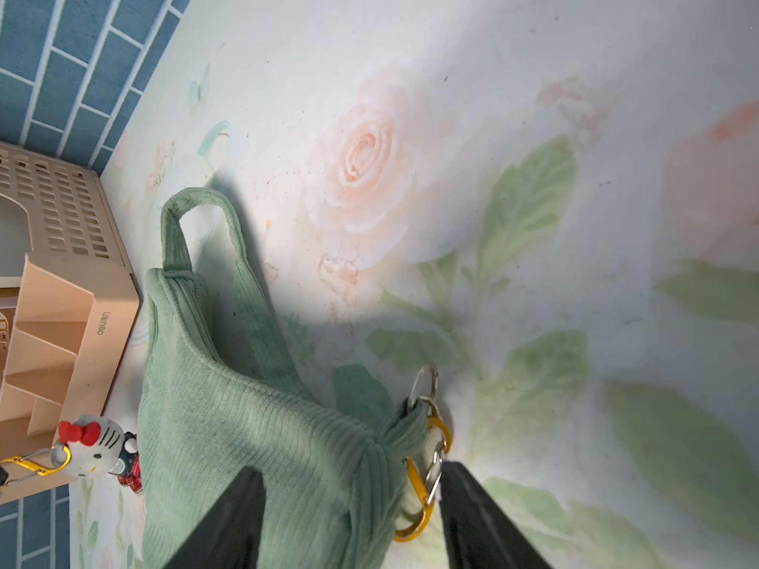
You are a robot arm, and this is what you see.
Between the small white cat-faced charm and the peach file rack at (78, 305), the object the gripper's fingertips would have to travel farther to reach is the peach file rack.
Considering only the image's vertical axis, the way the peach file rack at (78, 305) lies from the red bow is up.
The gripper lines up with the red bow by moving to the left.
